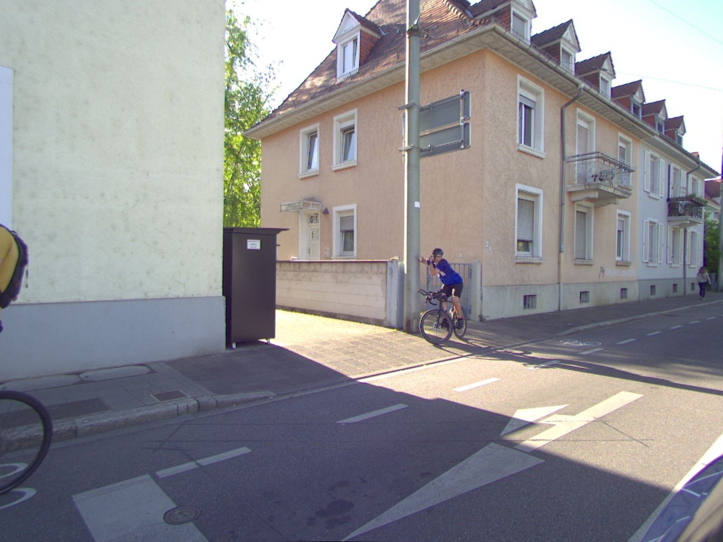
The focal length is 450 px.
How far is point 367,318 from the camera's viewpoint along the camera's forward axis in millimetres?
10664

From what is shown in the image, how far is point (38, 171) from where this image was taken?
5.36 meters

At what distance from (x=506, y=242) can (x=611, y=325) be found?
133 inches

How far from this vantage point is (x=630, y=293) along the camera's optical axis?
20275 mm

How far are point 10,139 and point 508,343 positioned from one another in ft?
28.9

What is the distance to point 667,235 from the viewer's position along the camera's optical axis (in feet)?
78.0

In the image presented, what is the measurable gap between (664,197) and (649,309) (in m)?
10.0

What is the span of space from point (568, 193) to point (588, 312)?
403 cm

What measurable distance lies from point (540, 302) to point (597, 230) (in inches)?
205

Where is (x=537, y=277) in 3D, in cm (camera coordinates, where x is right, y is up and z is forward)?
(548, -19, 1442)

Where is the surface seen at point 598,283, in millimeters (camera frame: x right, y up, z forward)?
(8990, -470, 17684)

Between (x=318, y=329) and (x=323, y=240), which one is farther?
(x=323, y=240)

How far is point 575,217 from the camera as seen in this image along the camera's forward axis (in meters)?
16.3

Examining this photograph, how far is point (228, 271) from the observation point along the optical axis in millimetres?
7461

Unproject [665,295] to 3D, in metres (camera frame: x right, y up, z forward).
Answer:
(14.99, -1.17, 23.19)

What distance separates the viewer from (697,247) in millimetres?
28805

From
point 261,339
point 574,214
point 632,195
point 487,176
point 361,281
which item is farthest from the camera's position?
point 632,195

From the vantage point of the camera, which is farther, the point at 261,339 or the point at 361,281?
the point at 361,281

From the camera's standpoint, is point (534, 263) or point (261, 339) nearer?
point (261, 339)

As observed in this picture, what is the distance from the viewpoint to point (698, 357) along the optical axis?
8003 millimetres

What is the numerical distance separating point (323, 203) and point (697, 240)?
81.8 ft

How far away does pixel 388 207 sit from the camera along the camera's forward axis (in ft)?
48.6

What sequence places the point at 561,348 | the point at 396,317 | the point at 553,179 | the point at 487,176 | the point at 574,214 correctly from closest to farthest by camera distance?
the point at 561,348
the point at 396,317
the point at 487,176
the point at 553,179
the point at 574,214
